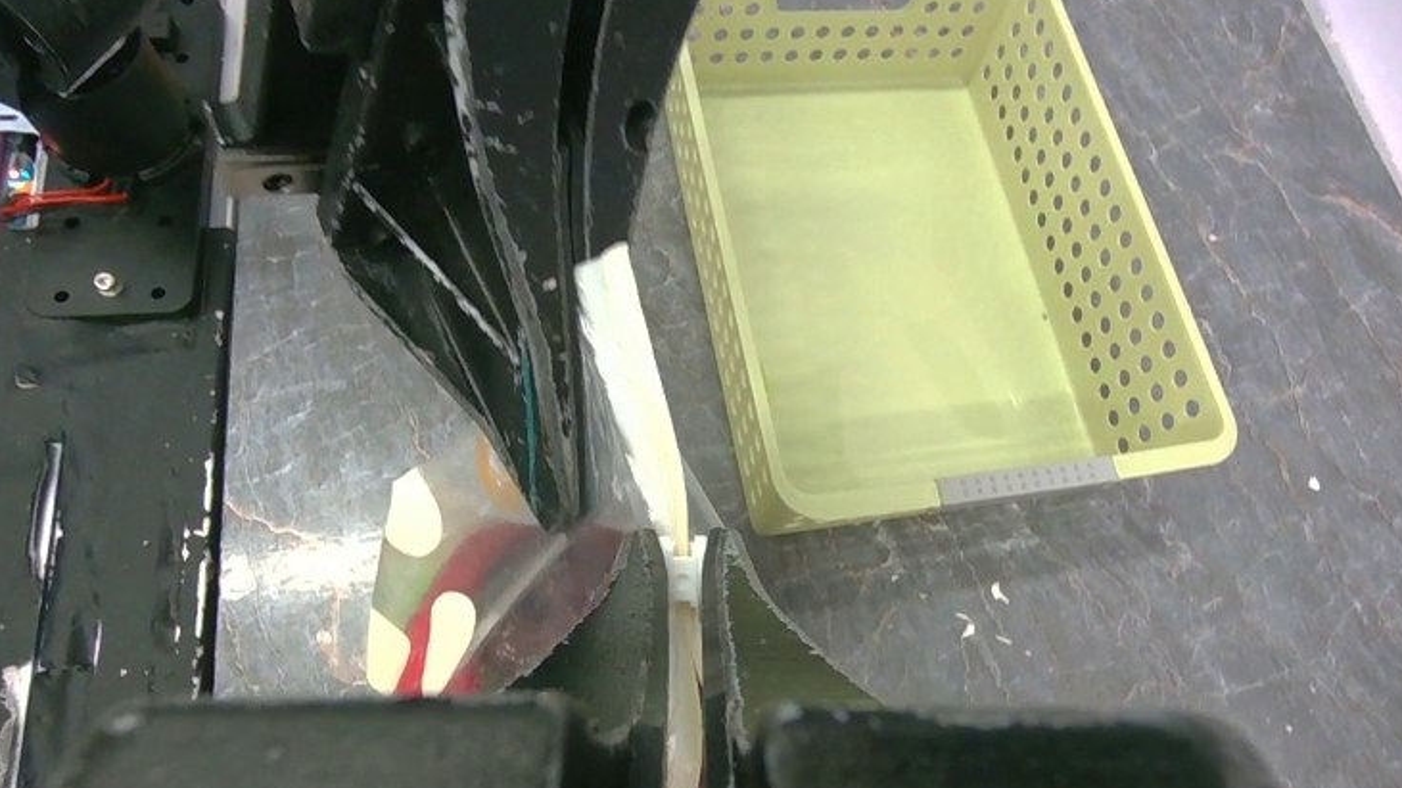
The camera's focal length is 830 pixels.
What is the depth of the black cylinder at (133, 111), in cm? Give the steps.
True size ≈ 6.1 cm
Edges: (61, 158), (177, 84)
Size in pixels = √((177 − 61)² + (158 − 84)²) = 138 px
Distance = focal length × true size / size in pixels = 830 × 6.1 / 138 = 36.7 cm
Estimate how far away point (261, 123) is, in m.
0.161
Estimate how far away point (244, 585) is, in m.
0.350
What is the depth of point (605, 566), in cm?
16.7
